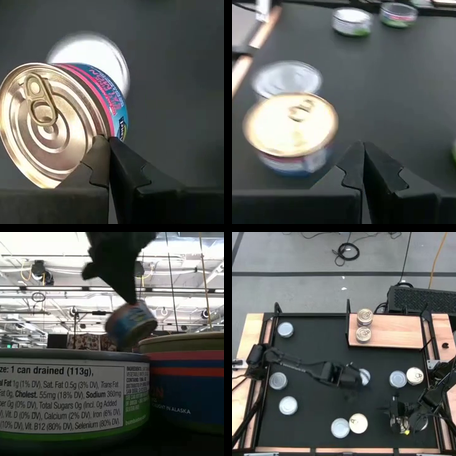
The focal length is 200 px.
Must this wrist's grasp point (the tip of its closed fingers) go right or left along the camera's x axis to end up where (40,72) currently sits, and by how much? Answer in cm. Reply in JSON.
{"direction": "left", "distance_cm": 3.6}

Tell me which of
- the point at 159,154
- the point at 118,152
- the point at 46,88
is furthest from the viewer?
the point at 159,154

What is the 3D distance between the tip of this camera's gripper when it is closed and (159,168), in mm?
142

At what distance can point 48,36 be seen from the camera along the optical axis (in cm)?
24.4

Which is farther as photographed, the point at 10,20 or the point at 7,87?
the point at 10,20

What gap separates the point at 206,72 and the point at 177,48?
4.4 centimetres

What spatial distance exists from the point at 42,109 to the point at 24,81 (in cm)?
1.9

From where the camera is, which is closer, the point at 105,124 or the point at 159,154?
the point at 105,124

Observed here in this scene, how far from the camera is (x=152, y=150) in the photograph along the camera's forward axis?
0.235 metres

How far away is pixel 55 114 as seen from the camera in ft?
0.349

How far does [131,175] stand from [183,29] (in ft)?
0.785

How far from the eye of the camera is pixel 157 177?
66mm

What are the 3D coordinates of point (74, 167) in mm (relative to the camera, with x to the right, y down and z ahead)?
(-21, 30, 109)

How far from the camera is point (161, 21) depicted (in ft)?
0.842

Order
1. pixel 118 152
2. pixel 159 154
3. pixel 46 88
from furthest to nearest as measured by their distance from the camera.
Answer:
pixel 159 154, pixel 46 88, pixel 118 152

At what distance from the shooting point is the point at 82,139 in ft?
0.342

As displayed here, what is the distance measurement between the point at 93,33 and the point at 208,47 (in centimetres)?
14.0

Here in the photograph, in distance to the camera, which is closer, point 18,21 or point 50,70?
point 50,70

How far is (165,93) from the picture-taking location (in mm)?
245

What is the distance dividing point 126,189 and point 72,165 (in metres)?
0.049

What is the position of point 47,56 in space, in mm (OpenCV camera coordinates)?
(-79, -68, 240)

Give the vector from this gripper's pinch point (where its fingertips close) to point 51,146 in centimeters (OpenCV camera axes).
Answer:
(-3.2, 0.0, 0.5)

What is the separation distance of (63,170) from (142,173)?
6.1 centimetres

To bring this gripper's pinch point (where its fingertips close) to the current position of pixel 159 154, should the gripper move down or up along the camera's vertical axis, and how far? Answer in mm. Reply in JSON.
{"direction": "down", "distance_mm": 28}

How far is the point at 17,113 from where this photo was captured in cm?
12.0

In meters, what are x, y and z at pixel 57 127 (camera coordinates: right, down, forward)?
(-0.030, 0.008, 0.110)

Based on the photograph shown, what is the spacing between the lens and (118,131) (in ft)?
0.378
